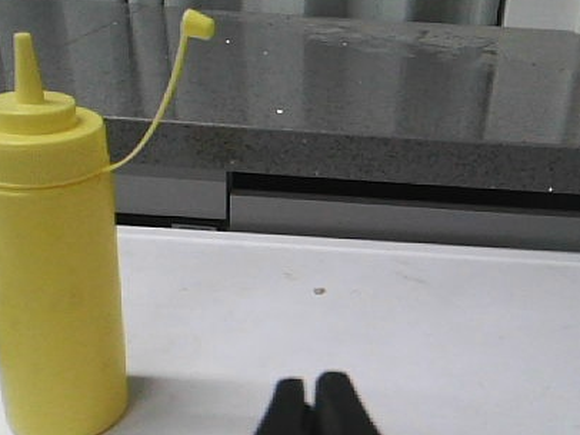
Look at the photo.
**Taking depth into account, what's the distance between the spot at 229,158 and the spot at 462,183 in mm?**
187 millimetres

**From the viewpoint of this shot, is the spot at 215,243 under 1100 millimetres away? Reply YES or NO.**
YES

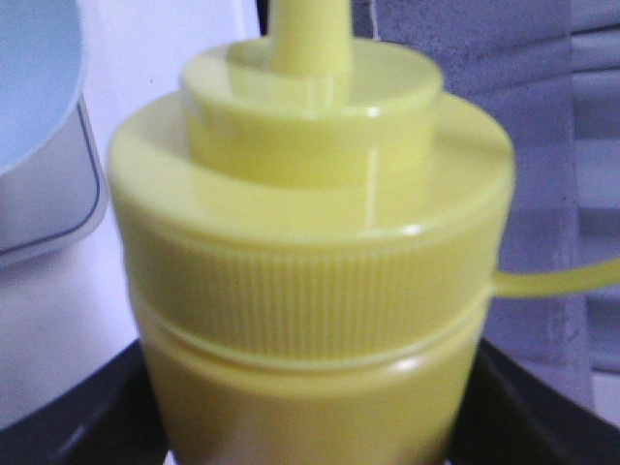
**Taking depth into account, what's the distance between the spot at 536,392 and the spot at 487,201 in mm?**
33 millimetres

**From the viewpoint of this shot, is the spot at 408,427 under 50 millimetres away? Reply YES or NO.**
NO

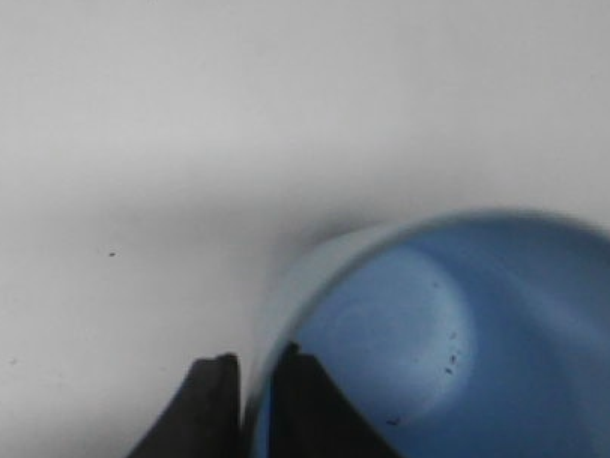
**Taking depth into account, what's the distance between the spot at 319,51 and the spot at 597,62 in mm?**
73 millimetres

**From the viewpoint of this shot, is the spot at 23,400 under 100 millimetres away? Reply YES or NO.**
NO

